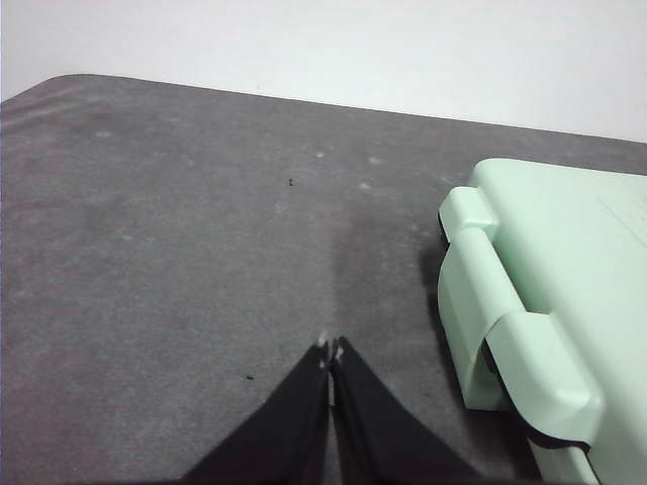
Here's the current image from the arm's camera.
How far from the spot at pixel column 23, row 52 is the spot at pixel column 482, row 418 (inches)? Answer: ~29.1 inches
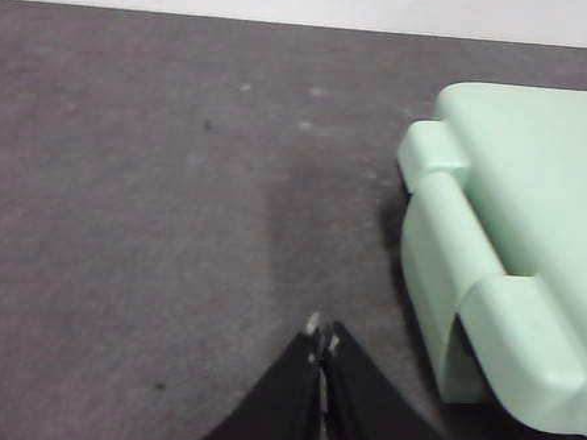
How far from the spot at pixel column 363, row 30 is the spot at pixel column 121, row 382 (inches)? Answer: ~21.4 inches
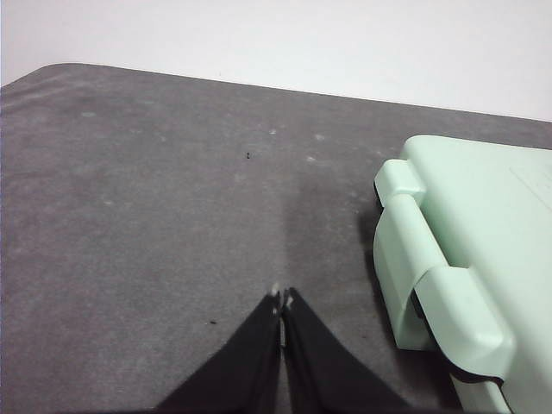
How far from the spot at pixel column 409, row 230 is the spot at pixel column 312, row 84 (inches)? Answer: ~19.8 inches
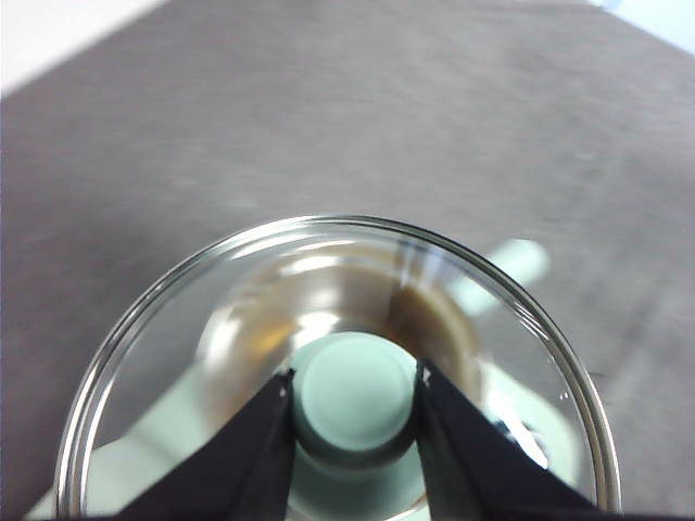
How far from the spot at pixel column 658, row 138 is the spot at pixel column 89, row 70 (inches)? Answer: ~25.7 inches
